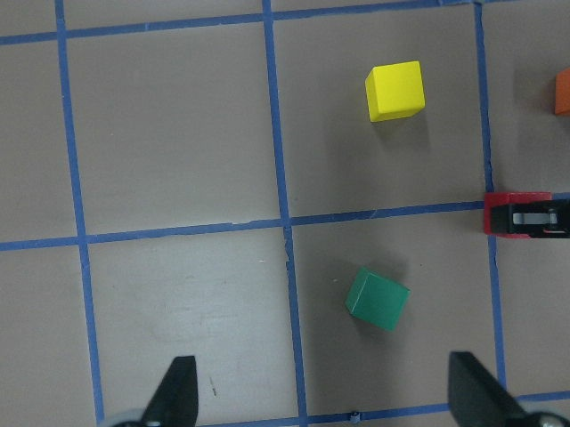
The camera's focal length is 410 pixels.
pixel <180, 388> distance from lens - 5 inches
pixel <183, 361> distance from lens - 6 inches
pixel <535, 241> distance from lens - 19 inches
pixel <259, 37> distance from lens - 19 inches
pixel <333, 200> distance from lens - 19 inches
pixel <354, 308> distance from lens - 17 inches
